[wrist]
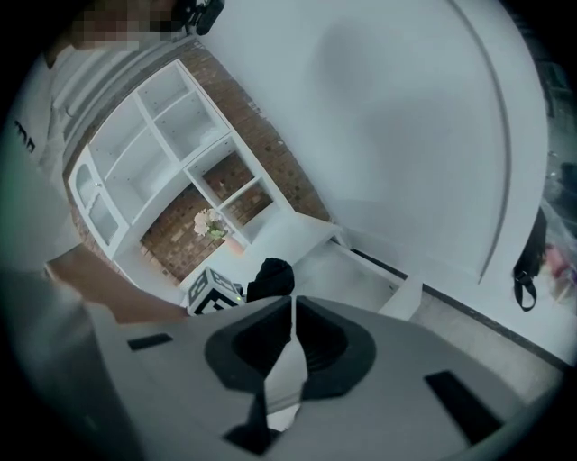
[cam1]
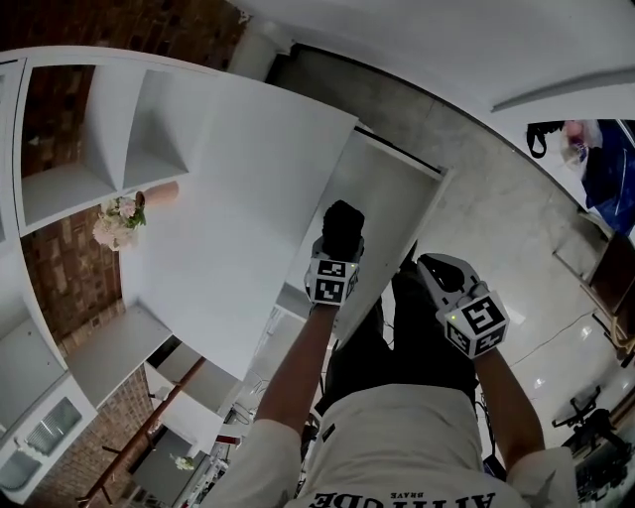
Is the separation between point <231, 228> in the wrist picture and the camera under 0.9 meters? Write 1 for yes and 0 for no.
1
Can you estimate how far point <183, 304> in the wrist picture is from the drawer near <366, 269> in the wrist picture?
Approx. 0.985 meters.
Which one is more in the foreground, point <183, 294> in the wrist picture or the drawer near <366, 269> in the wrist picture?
The drawer near <366, 269> in the wrist picture.
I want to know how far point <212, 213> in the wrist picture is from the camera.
Approx. 0.572 meters.
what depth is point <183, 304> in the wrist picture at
Approx. 0.640 meters.
